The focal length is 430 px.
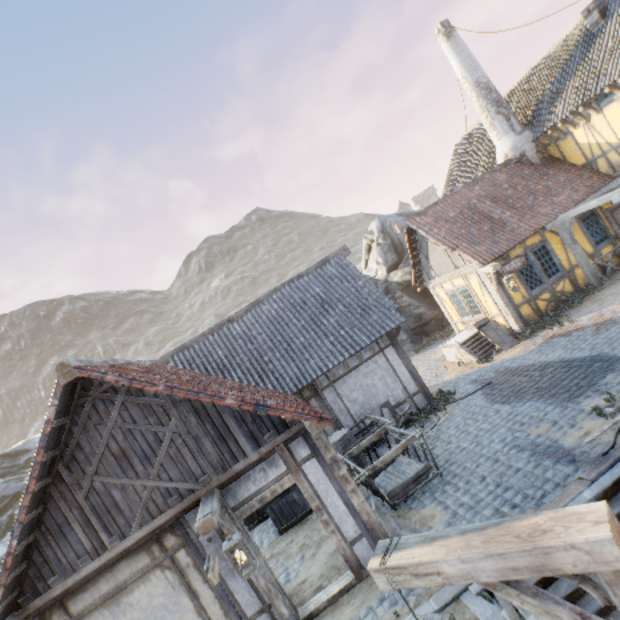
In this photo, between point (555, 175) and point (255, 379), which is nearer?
point (255, 379)

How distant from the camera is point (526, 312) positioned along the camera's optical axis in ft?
50.2

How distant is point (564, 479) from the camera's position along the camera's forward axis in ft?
23.8

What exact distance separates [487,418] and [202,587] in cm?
770

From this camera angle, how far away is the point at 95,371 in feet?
21.5

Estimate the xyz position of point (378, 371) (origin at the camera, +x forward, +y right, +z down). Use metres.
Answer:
(13.79, 2.19, 2.02)

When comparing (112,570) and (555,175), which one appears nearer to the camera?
(112,570)

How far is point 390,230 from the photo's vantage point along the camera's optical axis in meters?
24.9

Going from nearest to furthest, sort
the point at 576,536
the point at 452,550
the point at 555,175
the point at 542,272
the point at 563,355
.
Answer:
the point at 576,536 → the point at 452,550 → the point at 563,355 → the point at 542,272 → the point at 555,175

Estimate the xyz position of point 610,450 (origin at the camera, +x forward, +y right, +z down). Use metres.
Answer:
(7.24, 5.08, 2.39)

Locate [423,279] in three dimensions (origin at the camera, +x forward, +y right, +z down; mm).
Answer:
(19208, 5047, -1327)

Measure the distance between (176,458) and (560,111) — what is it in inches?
700

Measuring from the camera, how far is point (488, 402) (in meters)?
11.8

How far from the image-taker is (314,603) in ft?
25.1

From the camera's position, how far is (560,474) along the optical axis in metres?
7.42

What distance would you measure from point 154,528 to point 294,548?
4558 millimetres

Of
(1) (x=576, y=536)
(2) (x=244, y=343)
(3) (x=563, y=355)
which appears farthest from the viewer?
(2) (x=244, y=343)

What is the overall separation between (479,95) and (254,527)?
61.5ft

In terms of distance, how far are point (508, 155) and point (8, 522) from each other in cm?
2796

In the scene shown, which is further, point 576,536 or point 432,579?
point 432,579

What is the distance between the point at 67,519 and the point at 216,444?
2.62 metres

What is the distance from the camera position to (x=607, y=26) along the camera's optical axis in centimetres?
1536

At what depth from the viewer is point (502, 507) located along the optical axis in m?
7.46
